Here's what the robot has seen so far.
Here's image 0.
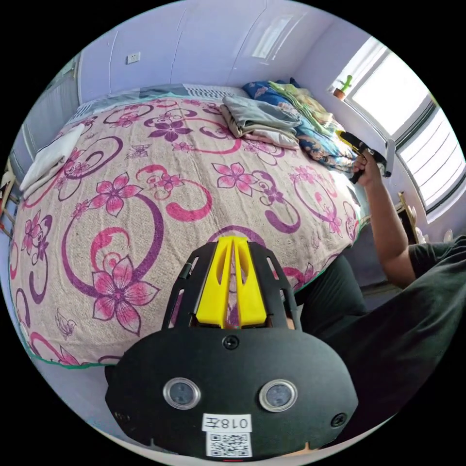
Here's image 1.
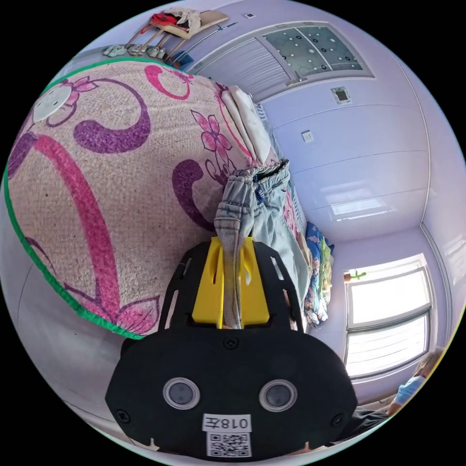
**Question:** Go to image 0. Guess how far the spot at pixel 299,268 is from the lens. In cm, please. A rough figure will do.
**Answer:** roughly 35 cm

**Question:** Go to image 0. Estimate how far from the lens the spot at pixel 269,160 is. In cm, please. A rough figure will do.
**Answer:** roughly 48 cm

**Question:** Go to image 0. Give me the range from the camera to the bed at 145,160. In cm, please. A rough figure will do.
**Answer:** roughly 31 cm

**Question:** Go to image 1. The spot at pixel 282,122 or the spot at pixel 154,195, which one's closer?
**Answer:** the spot at pixel 154,195

